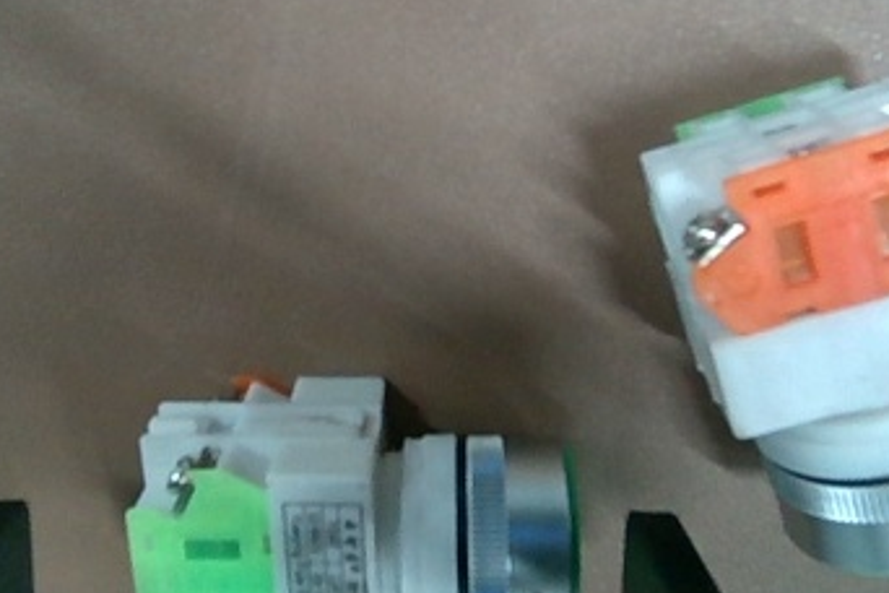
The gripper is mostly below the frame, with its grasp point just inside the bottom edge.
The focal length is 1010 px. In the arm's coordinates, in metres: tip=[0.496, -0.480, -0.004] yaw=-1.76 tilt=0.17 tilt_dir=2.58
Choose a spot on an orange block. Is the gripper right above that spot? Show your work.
Orange block: pixel (838, 295)
Going straight down, the gripper lands at: (329, 569)
Gap right in the image ≈ 0.068 m
Gap up in the image ≈ 0.057 m
Image right, in the arm's axes = (cos(yaw), sin(yaw)) = (cos(-1.76), sin(-1.76)) = (-0.188, -0.982)
Image up, in the arm's axes = (-sin(yaw), cos(yaw)) = (0.982, -0.188)
Move = gap right × image right + gap up × image up = 0.068 × (-0.188, -0.982) + 0.057 × (0.982, -0.188) = (0.043, -0.077) m
Goal = tip + move = (0.496, -0.480) + (0.043, -0.077) = (0.539, -0.557) m
Distance to move = √(0.043² + (-0.077)²) = 0.088 m
Lined up (within 0.02 m)? 0.088 ≥ 0.02, so no
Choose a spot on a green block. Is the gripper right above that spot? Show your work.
Green block: pixel (232, 578)
Going straight down, the gripper lands at: (329, 569)
Gap right in the image ≈ -0.010 m
Gap up in the image ≈ 0.013 m
Image right, in the arm's axes = (cos(yaw), sin(yaw)) = (cos(-1.76), sin(-1.76)) = (-0.188, -0.982)
Image up, in the arm's axes = (-sin(yaw), cos(yaw)) = (0.982, -0.188)
Move = gap right × image right + gap up × image up = -0.010 × (-0.188, -0.982) + 0.013 × (0.982, -0.188) = (0.015, 0.007) m
Goal = tip + move = (0.496, -0.480) + (0.015, 0.007) = (0.511, -0.473) m
Distance to move = √(0.015² + 0.007²) = 0.017 m
Lined up (within 0.02 m)? 0.017 < 0.02, so yes
